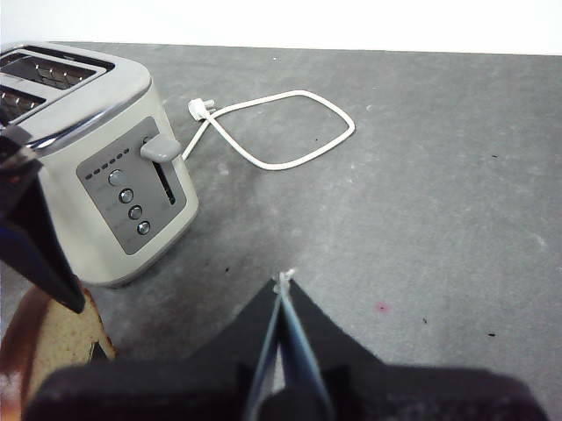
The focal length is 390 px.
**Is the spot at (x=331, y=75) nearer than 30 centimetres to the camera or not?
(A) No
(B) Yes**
(A) No

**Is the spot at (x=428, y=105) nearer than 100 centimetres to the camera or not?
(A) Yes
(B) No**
(A) Yes

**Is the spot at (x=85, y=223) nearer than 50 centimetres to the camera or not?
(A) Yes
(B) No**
(A) Yes

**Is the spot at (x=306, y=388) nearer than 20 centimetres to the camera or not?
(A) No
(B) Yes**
(B) Yes

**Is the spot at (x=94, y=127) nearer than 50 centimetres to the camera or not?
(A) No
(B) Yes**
(B) Yes

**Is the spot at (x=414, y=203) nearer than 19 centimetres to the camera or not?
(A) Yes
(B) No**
(B) No

